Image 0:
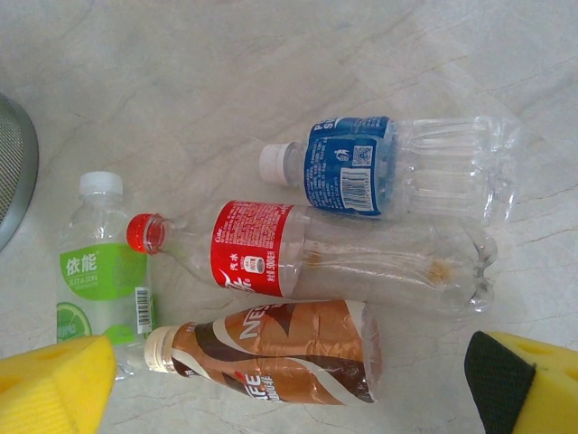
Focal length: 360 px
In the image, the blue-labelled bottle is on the right.
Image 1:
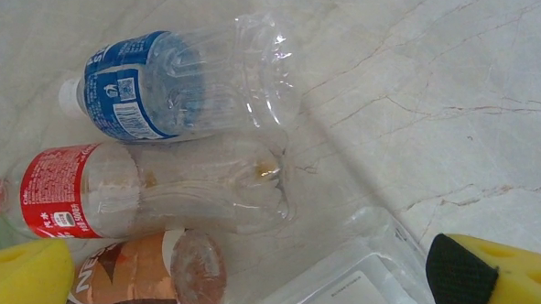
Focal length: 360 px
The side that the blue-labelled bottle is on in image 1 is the left.
